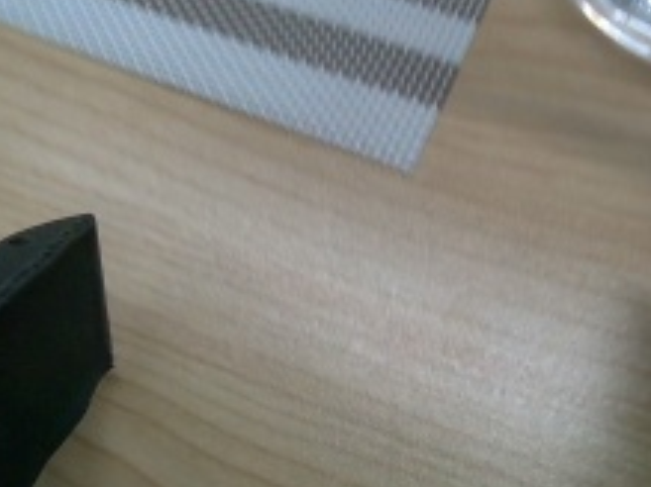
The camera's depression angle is 67 deg.
